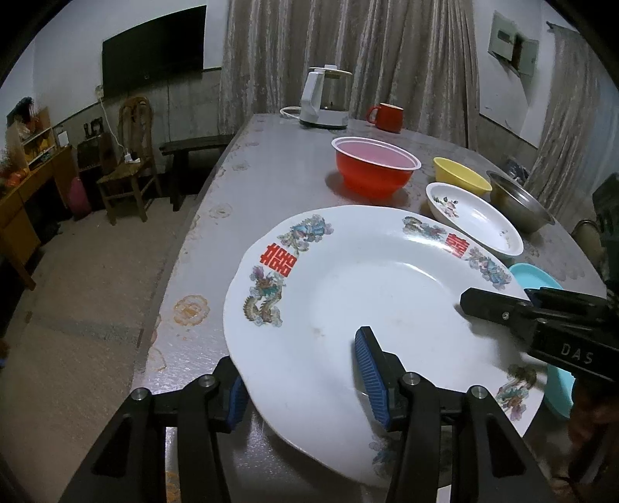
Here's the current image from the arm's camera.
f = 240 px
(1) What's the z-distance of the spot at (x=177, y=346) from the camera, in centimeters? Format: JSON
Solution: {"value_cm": 12.7}
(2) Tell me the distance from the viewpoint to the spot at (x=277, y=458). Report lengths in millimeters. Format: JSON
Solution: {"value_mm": 91}
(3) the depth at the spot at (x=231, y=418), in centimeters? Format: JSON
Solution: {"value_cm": 6.3}
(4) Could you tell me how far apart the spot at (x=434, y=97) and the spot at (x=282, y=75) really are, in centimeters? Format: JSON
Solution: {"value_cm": 118.4}
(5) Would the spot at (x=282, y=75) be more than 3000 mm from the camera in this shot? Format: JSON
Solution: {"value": false}
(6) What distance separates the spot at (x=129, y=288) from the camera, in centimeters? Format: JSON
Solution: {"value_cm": 109.7}
